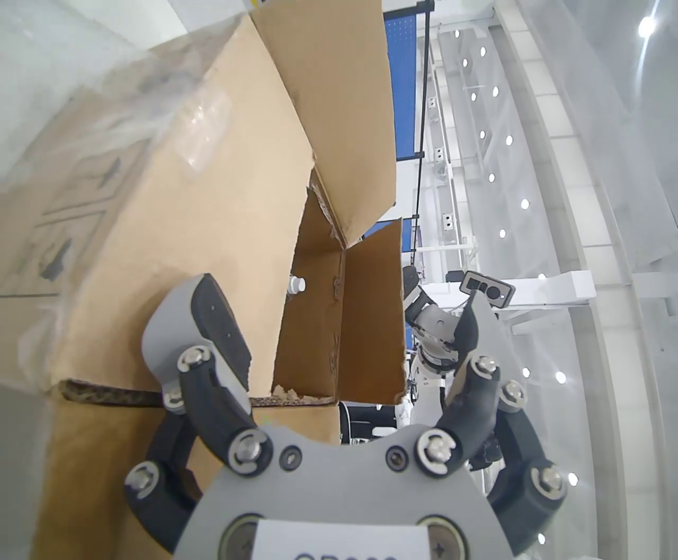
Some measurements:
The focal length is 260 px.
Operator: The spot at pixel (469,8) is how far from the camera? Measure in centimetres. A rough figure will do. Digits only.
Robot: 662
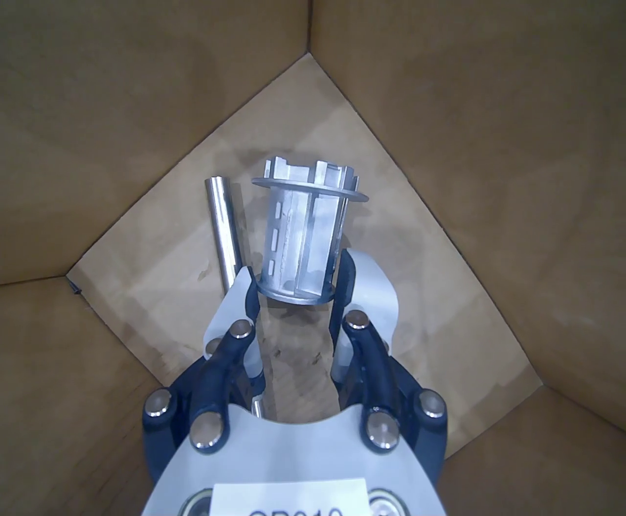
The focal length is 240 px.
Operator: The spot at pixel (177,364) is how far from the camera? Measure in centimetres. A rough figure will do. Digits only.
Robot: 17
